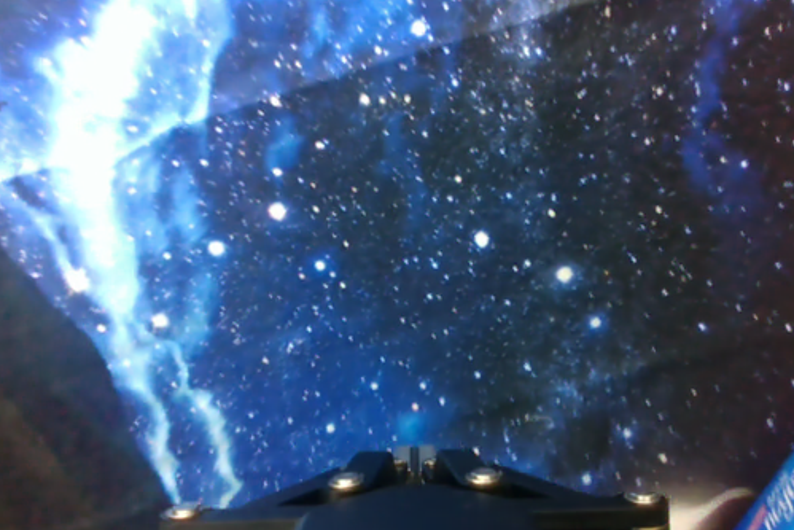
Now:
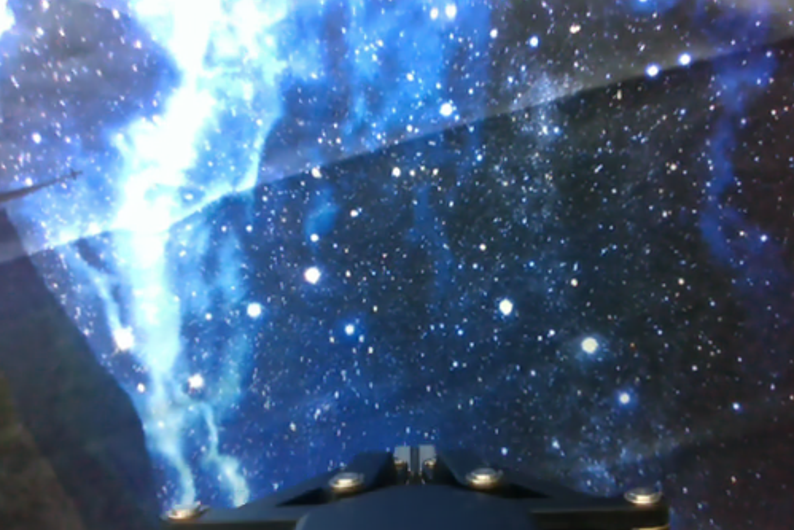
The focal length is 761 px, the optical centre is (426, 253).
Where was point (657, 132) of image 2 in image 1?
[646, 54]
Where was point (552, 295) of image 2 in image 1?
[529, 226]
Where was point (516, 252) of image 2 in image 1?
[492, 183]
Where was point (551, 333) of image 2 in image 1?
[526, 264]
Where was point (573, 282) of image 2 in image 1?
[550, 213]
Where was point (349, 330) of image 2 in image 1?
[319, 266]
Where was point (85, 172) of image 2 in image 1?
[10, 103]
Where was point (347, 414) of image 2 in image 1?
[321, 347]
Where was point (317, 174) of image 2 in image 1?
[276, 102]
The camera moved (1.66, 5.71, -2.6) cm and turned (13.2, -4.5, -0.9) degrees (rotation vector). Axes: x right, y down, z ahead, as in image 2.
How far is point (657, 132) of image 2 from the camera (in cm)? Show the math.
Same point in image 1: (646, 54)
Lens distortion: small
Without the rotation = (646, 54) rotated by (-13.2, 4.5, 0.9) degrees = (706, 235)
Parallax in y = 235 - 132 = 103 px
Pixels from centre = 235 - 253 = -18 px
Depth = (focal length * move down - pixels from centre * move ahead) / parallax = (761 * 5.71 - (-18) * (-2.6)) / 103 = (4345.31 - 46.8) / 103 = 4298.51 / 103 = 41.7 cm
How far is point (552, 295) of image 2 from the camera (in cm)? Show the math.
Same point in image 1: (529, 226)
Lens distortion: small
Without the rotation = (529, 226) rotated by (-13.2, 4.5, 0.9) degrees = (592, 406)
Parallax in y = 406 - 295 = 111 px
Pixels from centre = 406 - 253 = 153 px
Depth = (focal length * move down - pixels from centre * move ahead) / parallax = (761 * 5.71 - 153 * (-2.6)) / 111 = (4345.31 - (-397.8)) / 111 = 4743.11 / 111 = 42.7 cm
